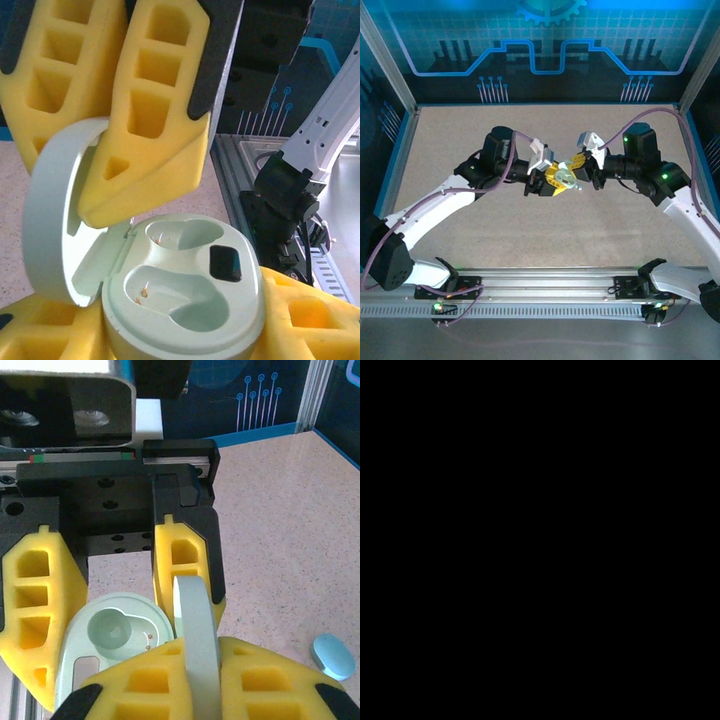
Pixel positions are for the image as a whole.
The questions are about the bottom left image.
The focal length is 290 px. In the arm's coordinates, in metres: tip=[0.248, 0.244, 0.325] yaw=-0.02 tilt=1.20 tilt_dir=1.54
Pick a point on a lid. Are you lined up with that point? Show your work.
Lid: at (196, 638)
Going straight down, the gripper lands at: (207, 652)
Error right in the picture ≈ -0.003 m
Error up in the picture ≈ -0.006 m, after correcting for the viewing angle (in raw pixels, the point is above the landing spot)
Picture right, in the arm's axes = (cos(yaw), sin(yaw)) = (cos(-0.02), sin(-0.02)) = (1.000, -0.020)
Picture up, in the arm's axes = (-sin(yaw), cos(yaw)) = (0.020, 1.000)
Move = error right · picture right + error up · picture up = -0.003 · (1.000, -0.020) + (-0.006) · (0.020, 1.000) = (-0.003, -0.006) m
New position = tip + move = (0.248, 0.244) + (-0.003, -0.006) = (0.245, 0.238) m
Distance to move = √((-0.003)² + (-0.006)²) = 0.007 m
Lined up (within 0.02 m)? 0.007 < 0.02, so yes
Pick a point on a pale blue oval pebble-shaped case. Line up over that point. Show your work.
Pale blue oval pebble-shaped case: at (333, 656)
Going straight down, the gripper lands at: (207, 652)
Error right in the picture ≈ 0.172 m
Error up in the picture ≈ 0.108 m
Picture right, in the arm's axes = (cos(yaw), sin(yaw)) = (cos(-0.02), sin(-0.02)) = (1.000, -0.020)
Picture up, in the arm's axes = (-sin(yaw), cos(yaw)) = (0.020, 1.000)
Move = error right · picture right + error up · picture up = 0.172 · (1.000, -0.020) + 0.108 · (0.020, 1.000) = (0.174, 0.105) m
New position = tip + move = (0.248, 0.244) + (0.174, 0.105) = (0.422, 0.349) m
Distance to move = √(0.174² + 0.105²) = 0.203 m
Lined up to begin with (within 0.02 m)? 0.203 ≥ 0.02, so no
